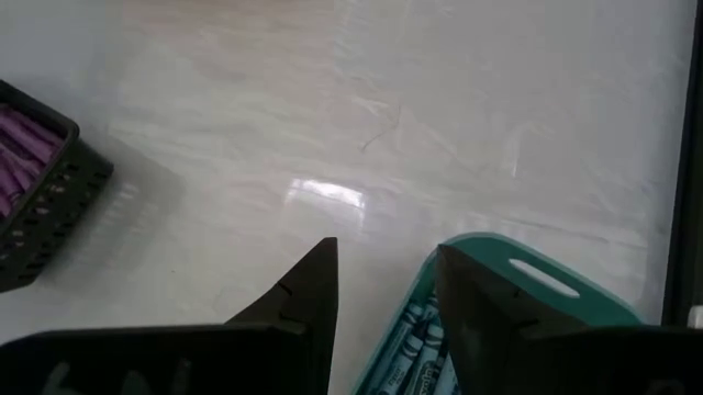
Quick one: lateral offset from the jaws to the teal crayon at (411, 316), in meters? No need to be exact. 0.02 meters right
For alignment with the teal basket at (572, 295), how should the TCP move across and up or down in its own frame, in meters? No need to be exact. 0.09 meters right and 0.04 meters down
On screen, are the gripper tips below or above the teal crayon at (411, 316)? above
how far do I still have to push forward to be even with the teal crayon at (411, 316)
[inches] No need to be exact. around 2 inches
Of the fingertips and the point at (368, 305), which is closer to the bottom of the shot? the point at (368, 305)
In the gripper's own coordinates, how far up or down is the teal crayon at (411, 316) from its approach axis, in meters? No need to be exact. 0.07 meters down
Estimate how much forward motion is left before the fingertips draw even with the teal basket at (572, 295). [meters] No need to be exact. around 0.04 meters
